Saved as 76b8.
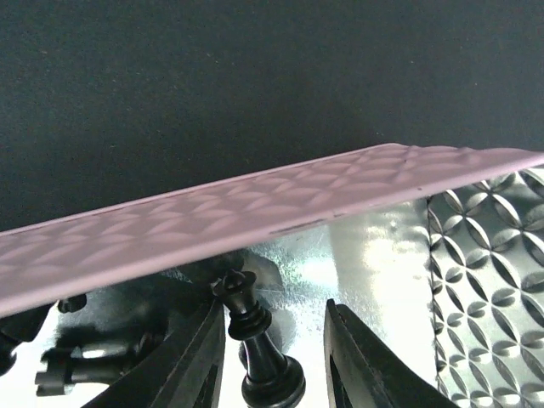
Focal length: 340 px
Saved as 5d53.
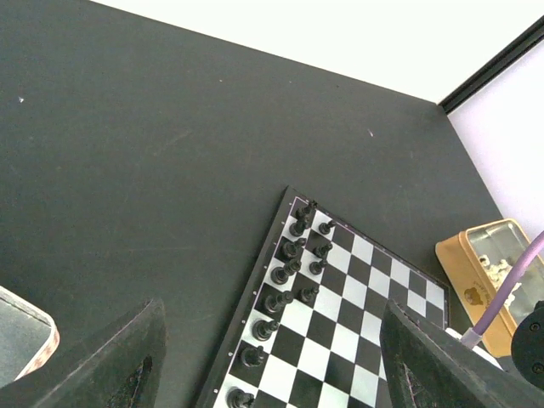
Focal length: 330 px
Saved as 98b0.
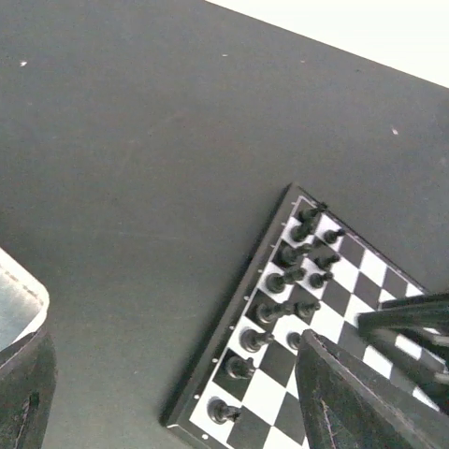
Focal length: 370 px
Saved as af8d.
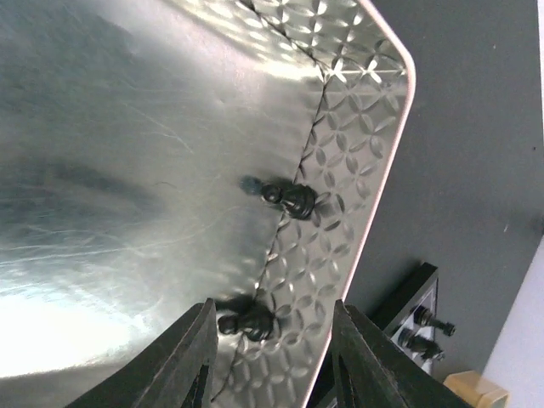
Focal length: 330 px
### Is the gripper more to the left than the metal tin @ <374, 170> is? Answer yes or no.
yes

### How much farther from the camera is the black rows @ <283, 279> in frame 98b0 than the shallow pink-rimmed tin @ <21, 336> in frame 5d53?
7 centimeters

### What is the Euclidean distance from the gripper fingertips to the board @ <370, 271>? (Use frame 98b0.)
about 37 centimeters

